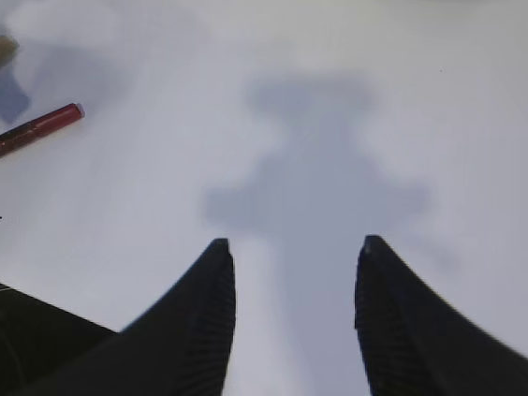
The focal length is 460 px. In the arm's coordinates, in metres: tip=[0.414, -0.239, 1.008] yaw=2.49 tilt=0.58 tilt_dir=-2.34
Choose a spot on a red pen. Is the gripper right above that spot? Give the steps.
Red pen: pixel (46, 124)
Going straight down, the gripper lands at: (265, 233)
Error right in the image ≈ -0.160 m
Error up in the image ≈ 0.080 m
Image right, in the arm's axes = (cos(yaw), sin(yaw)) = (cos(2.49), sin(2.49)) = (-0.795, 0.606)
Image up, in the arm's axes = (-sin(yaw), cos(yaw)) = (-0.606, -0.795)
Move = error right × image right + error up × image up = -0.160 × (-0.795, 0.606) + 0.080 × (-0.606, -0.795) = (0.079, -0.161) m
Target = tip + move = (0.414, -0.239) + (0.079, -0.161) = (0.493, -0.400) m
Length of the move = √(0.079² + (-0.161)²) = 0.179 m
Lined up (within 0.02 m)? 0.179 ≥ 0.02, so no
